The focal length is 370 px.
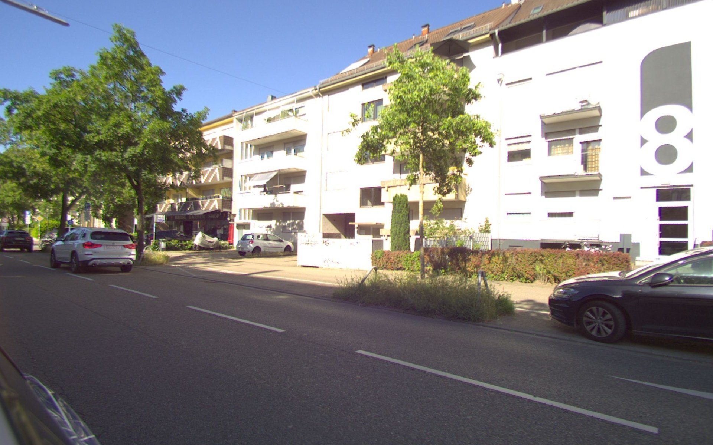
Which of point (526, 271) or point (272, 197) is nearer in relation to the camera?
point (526, 271)

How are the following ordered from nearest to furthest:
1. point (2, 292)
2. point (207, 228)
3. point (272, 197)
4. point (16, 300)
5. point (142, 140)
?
point (16, 300) → point (2, 292) → point (142, 140) → point (272, 197) → point (207, 228)

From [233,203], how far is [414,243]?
19.4 m

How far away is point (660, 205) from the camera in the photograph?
14834 mm

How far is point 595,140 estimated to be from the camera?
16.4m

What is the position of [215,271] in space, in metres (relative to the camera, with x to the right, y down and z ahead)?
(-5.82, 2.10, 15.86)

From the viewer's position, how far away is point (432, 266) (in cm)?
1297

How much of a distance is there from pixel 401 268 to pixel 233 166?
24134 millimetres

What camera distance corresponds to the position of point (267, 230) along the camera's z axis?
102ft

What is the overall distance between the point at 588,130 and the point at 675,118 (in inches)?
115

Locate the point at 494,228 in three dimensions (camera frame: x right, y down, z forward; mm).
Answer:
(7337, 378, 18893)

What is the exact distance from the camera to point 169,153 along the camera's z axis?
18.7 metres

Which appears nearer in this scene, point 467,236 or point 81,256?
point 81,256

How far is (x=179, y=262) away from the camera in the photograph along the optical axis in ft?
67.8

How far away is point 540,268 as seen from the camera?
35.1ft

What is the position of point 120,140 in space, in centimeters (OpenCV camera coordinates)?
(-1123, -381, 1804)

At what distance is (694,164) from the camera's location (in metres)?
14.2

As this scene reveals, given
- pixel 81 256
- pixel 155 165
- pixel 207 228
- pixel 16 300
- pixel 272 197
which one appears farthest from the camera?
pixel 207 228

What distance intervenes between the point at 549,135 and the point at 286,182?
18.6 meters

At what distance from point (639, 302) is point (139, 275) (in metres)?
15.3

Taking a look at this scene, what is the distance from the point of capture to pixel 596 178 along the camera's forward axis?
1551 centimetres

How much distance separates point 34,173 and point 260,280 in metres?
22.7

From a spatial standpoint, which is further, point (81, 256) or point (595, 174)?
point (595, 174)
